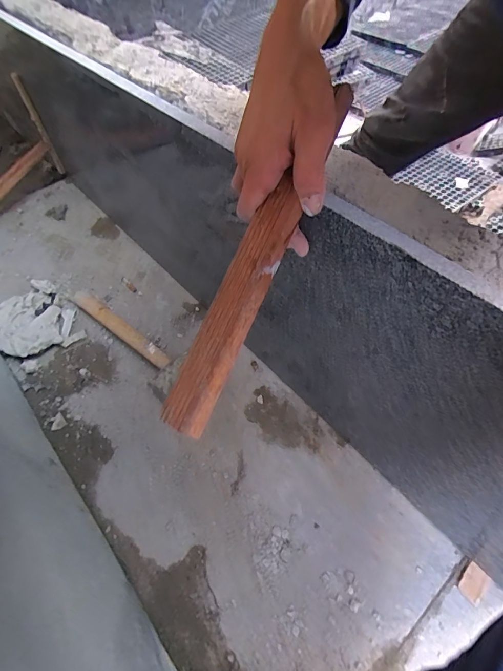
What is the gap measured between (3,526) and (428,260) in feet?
1.327

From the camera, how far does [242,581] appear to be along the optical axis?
493 mm

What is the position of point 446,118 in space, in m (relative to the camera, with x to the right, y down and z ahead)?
(0.300, -0.334, 0.552)

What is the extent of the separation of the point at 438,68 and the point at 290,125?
1.465 ft

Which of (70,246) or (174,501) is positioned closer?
(174,501)

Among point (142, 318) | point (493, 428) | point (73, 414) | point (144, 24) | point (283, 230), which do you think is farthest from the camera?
point (144, 24)

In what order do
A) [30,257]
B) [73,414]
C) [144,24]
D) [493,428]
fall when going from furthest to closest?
[144,24], [30,257], [73,414], [493,428]

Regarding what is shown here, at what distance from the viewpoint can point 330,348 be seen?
1.488 feet

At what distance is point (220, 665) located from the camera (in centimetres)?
44.7

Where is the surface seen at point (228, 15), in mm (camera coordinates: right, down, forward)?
(-95, -1339, 1499)

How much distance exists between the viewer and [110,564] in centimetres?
47.5

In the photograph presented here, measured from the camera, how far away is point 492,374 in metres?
0.285

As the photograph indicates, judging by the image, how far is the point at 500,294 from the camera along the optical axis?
253 mm

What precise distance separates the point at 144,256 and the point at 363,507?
69.2cm

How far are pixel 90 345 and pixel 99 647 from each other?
50.5 centimetres

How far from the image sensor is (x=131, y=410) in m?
0.631

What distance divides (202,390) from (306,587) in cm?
39.2

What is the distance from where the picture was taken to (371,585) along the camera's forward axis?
48.9cm

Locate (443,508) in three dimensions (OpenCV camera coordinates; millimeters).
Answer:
(254, 228, 473)

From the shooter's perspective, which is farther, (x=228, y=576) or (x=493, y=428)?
(x=228, y=576)

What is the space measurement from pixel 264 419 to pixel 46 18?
3.102 feet

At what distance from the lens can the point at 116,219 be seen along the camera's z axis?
0.908m

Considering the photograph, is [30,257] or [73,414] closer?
[73,414]
